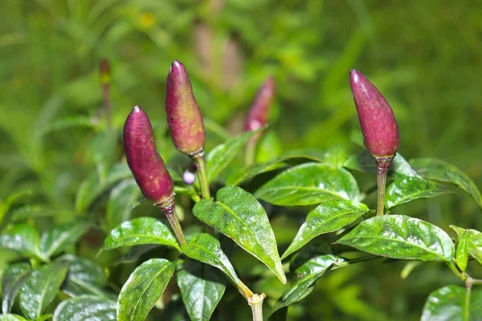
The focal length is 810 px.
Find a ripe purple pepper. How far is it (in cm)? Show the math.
Pixel: (146, 158)
Edge pixels: (131, 111), (161, 203)
Size in the image = √((161 - 131)² + (203 - 111)²) = 97 px
Actual size ≈ 3.3 cm
Distance = focal length × actual size / size in the image = 810 × 3.3 / 97 = 27.6 cm
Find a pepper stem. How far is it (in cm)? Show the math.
Pixel: (381, 180)
Edge pixels: (379, 214), (383, 157)
Size in the image = √((383 - 379)² + (214 - 157)²) = 57 px
Actual size ≈ 2.0 cm
Distance = focal length × actual size / size in the image = 810 × 2.0 / 57 = 28.4 cm
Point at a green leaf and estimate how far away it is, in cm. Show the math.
Pixel: (401, 238)
Edge pixels: (339, 239), (453, 245)
Size in the image = √((453 - 339)² + (245 - 239)²) = 114 px
Actual size ≈ 3.8 cm
Distance = focal length × actual size / size in the image = 810 × 3.8 / 114 = 27.0 cm
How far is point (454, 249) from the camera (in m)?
0.27
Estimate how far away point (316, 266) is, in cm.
29.3
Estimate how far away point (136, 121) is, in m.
0.27
